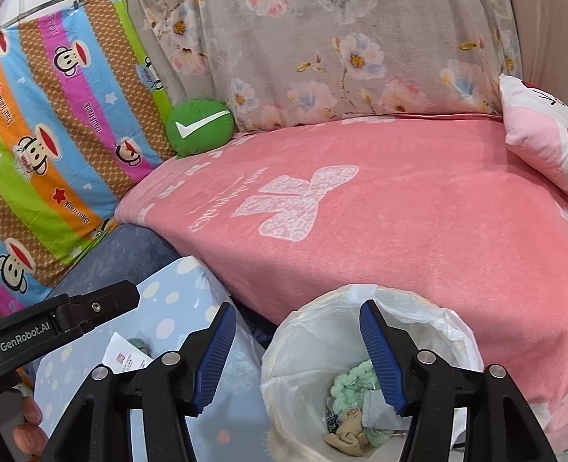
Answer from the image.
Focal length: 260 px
viewer distance to the surface at (x=339, y=258)	375mm.
distance from camera to the surface at (x=142, y=57)	927mm.
the surface at (x=236, y=108) depth from viewpoint	1131mm.
nearer item, the surface at (x=252, y=258) vs the surface at (x=317, y=313)	The surface at (x=317, y=313).
viewer distance to the surface at (x=128, y=202)	998mm.
the surface at (x=181, y=147) depth from viewpoint	1197mm.
